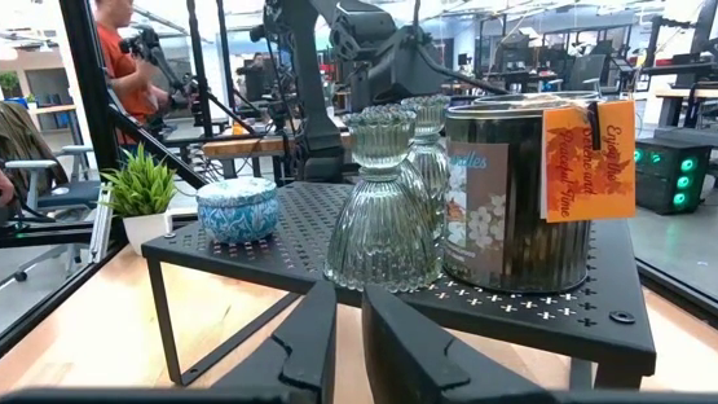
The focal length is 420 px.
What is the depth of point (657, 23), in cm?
315.9
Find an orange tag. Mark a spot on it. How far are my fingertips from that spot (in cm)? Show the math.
Where the fingertips would meet: at (354, 306), depth ≈ 10.9 cm
Orange tag: at (589, 180), depth ≈ 18.2 cm
Ahead = object depth - fingertip depth = 18.2 - 10.9 = 7.3 cm
Right of the fingertips ≈ 11.0 cm
Down from the fingertips ≈ -4.2 cm
Distance = √(ahead² + right² + down²) = √(7.3² + 11.0² + (-4.2)²) = 13.9 cm
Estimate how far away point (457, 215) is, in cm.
22.1
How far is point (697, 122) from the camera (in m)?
3.424
